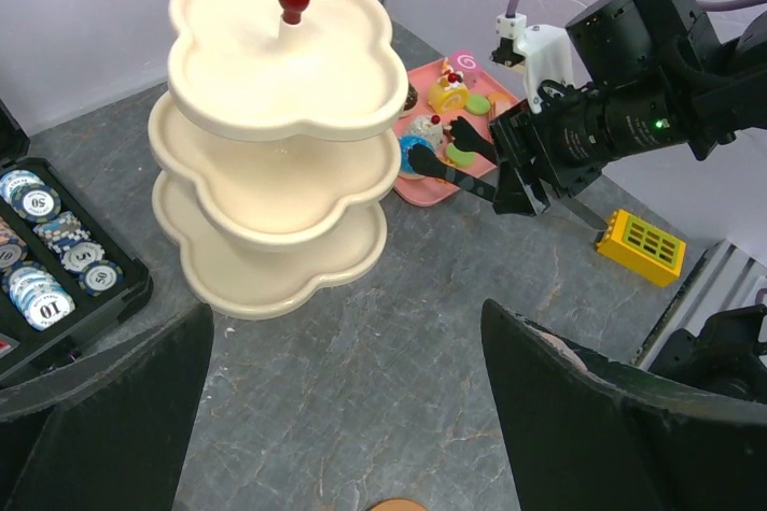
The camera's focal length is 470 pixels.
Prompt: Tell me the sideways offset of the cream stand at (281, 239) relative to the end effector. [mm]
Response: left: 56mm

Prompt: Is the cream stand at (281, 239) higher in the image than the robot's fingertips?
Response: yes

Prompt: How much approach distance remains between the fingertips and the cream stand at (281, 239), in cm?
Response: ~18.4cm

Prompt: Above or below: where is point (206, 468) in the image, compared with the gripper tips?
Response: below

